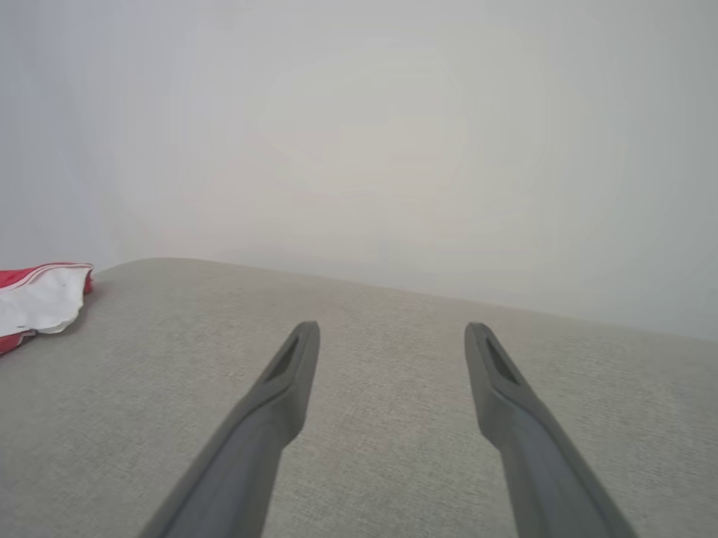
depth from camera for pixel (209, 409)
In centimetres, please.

27.6 centimetres

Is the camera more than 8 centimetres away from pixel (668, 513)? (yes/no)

Yes

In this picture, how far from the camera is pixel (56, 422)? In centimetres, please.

29.0 centimetres

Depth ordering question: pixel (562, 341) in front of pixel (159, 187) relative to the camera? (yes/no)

Yes

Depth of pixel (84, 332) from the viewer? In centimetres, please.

40.6 centimetres

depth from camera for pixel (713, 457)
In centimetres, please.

19.2 centimetres

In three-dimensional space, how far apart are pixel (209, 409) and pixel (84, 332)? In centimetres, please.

22.5 centimetres

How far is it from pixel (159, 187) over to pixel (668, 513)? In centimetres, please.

81.6 centimetres

